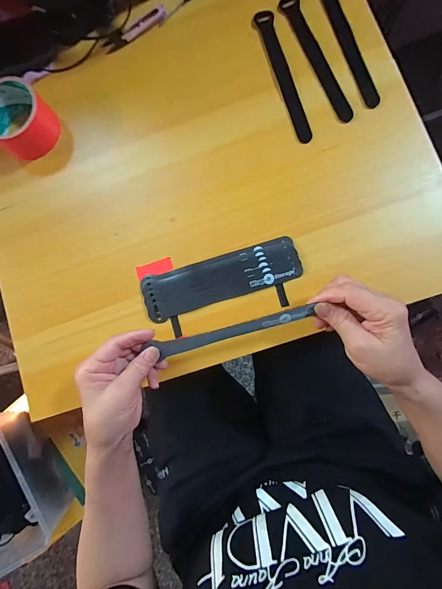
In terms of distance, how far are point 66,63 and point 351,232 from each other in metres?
0.47

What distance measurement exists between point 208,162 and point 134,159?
0.10 metres

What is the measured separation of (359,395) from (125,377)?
0.35m

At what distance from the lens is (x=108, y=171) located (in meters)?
0.40

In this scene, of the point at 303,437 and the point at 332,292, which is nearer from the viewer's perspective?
the point at 332,292

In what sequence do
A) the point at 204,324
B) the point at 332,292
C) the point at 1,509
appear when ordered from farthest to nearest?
1. the point at 1,509
2. the point at 204,324
3. the point at 332,292

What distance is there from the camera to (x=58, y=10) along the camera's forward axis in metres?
0.40

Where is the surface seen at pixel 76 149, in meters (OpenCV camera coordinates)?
(-0.207, -0.207, 0.412)

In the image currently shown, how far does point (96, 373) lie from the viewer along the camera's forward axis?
0.960 ft

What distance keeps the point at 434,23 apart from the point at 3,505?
1.63 metres

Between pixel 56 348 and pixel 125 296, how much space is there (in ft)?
0.38

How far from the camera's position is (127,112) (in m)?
0.41

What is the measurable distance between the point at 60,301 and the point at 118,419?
19.8 centimetres

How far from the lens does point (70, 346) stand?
0.39 metres

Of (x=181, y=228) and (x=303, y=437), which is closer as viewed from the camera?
(x=181, y=228)

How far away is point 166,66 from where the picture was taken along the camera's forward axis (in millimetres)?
406

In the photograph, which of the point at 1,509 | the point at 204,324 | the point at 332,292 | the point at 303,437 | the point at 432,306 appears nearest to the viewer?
the point at 332,292

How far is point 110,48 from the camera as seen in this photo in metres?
0.42

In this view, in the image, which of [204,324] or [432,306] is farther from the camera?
[432,306]

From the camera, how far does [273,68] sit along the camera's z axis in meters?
0.39

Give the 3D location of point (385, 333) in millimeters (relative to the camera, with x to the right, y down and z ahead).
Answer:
(148, 35, 271)

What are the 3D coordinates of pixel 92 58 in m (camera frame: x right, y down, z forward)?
(-0.187, -0.343, 0.419)

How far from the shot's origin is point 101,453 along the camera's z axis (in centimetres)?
28.3
